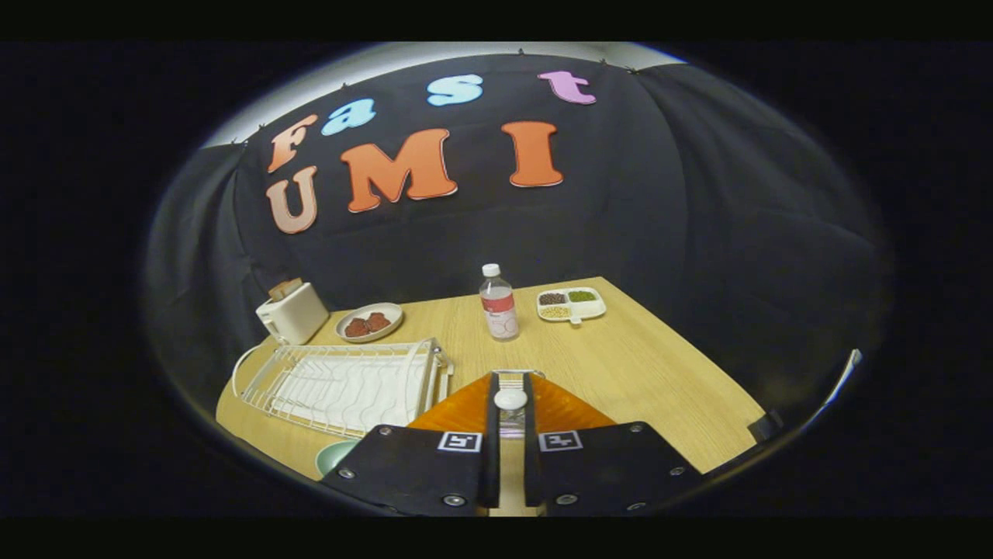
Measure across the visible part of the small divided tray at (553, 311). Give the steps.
True size ~ 16.5 cm
Edge pixels: (536, 307), (603, 301)
Size in pixels = sqrt((603 - 536)**2 + (307 - 301)**2) = 67 px
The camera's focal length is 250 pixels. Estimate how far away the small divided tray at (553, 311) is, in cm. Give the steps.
Depth = focal length * true size / size in pixels = 250 * 16.5 / 67 = 61.6 cm
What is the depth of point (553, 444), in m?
0.07
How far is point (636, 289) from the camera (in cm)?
86.5
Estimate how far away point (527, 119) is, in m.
0.59
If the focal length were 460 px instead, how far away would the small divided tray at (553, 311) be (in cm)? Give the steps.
Depth = focal length * true size / size in pixels = 460 * 16.5 / 67 = 113.3 cm
